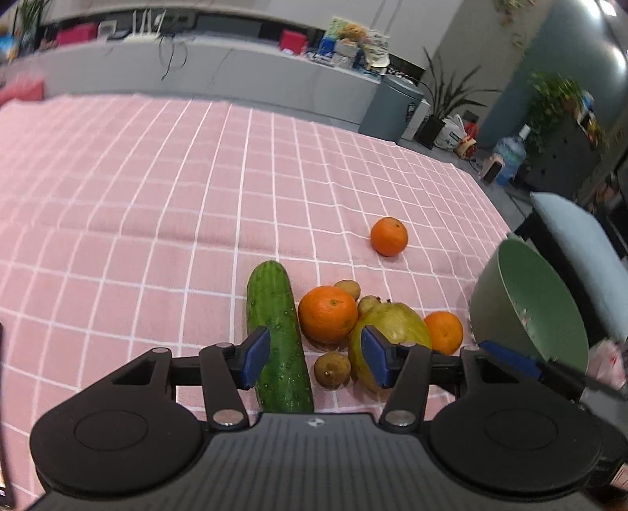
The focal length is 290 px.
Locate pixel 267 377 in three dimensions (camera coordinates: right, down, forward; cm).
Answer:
(-3.1, 7.4, 17.6)

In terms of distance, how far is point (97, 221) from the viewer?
23.2 centimetres

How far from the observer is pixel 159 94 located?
126.8 centimetres

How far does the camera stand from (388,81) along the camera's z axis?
4.356ft

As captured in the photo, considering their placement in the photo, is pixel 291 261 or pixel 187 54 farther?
pixel 187 54

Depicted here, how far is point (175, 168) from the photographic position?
0.316 m

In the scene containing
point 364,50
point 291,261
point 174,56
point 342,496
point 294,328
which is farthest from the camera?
point 364,50

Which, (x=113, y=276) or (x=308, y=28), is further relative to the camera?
(x=308, y=28)

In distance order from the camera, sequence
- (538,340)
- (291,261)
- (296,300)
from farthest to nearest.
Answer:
(538,340) > (291,261) > (296,300)

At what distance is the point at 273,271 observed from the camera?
23.1 centimetres

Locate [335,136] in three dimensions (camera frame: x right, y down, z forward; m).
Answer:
(0.037, -0.228, 0.502)

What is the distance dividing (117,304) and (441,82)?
2.148m

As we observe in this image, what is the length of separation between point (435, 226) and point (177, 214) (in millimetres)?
353

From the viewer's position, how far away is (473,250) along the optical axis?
0.417 m

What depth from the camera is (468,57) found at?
1536mm

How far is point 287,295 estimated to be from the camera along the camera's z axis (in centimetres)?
21.9

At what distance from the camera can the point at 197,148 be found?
1.161ft

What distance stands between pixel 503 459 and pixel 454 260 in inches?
14.84

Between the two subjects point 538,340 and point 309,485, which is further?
point 538,340

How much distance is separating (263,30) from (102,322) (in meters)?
1.865

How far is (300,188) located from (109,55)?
5.295 feet

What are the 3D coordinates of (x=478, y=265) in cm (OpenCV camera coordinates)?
(24.6, 0.7, 39.5)

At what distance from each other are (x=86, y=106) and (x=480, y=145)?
9.017 ft
